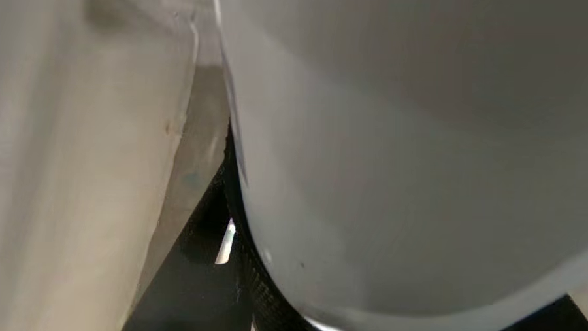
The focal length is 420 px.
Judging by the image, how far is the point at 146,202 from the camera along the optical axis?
1.659ft

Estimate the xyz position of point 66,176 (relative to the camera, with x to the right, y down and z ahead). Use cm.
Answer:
(-24.0, 1.1, 45.0)

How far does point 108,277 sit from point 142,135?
0.160m

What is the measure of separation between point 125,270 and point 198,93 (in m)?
0.231

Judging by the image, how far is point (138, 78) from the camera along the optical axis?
1.554 ft

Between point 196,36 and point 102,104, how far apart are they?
0.518 feet

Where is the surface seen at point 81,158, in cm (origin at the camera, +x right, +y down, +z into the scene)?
(-22.7, -0.7, 45.6)

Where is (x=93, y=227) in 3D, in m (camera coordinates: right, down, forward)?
(-0.216, 0.067, 0.459)

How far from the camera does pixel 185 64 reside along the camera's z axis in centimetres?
52.3

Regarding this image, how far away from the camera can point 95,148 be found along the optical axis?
45.9 cm

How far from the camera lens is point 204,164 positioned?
0.541m

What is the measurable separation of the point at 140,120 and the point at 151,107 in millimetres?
18

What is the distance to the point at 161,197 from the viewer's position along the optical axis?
1.749ft

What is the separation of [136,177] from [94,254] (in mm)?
93

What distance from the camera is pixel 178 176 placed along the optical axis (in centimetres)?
54.1

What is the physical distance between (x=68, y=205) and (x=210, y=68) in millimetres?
235

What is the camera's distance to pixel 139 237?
19.46 inches

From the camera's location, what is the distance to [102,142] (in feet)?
1.513
